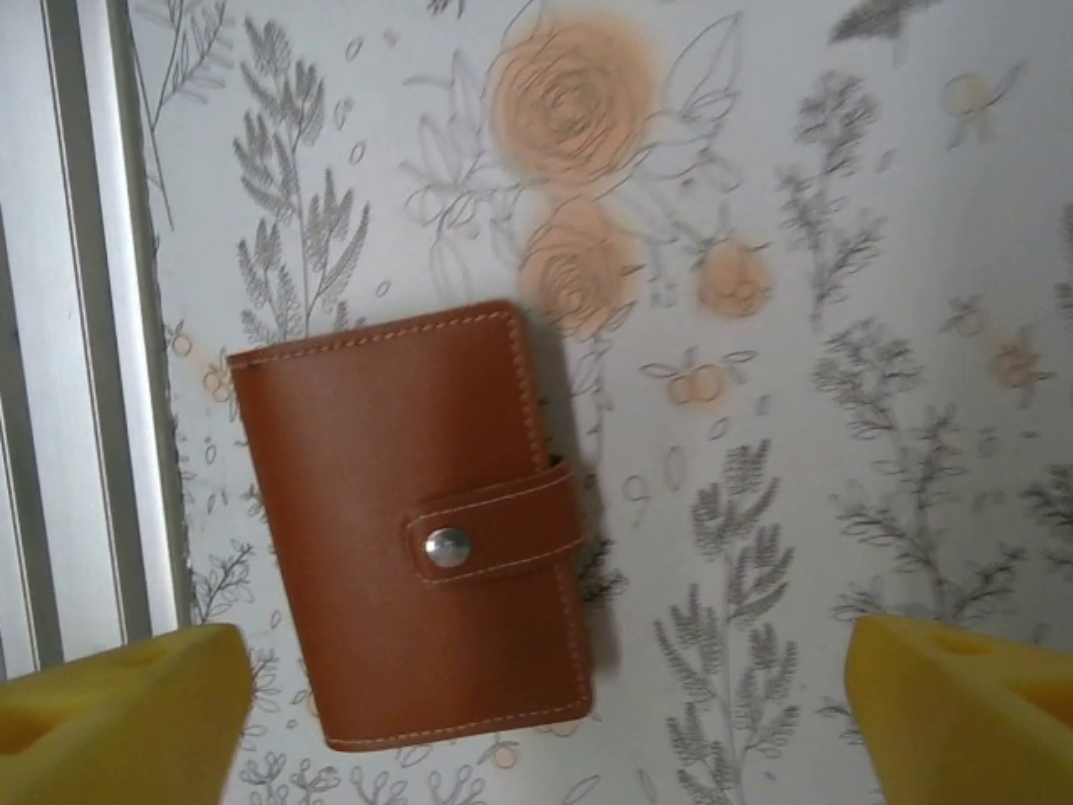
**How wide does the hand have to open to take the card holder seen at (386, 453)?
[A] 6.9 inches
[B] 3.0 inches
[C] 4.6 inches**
B

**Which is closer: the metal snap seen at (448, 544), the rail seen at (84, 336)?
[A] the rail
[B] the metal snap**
B

